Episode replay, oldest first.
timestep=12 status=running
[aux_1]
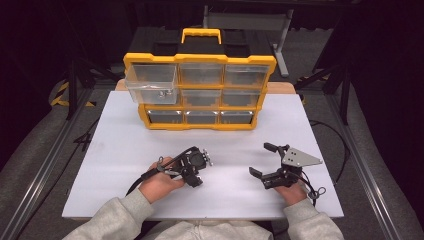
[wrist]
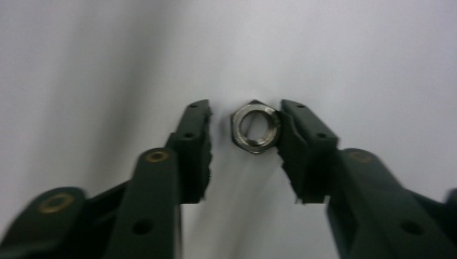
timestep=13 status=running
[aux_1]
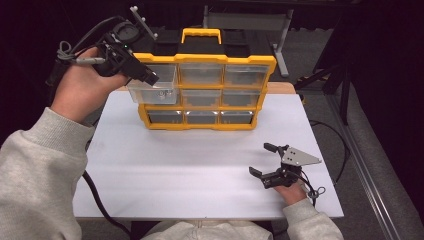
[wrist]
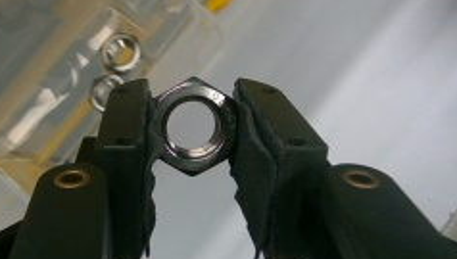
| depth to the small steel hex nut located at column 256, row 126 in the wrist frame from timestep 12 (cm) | 11 |
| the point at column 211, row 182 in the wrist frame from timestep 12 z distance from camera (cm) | 11 |
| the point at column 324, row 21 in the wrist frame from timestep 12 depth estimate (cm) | 11 |
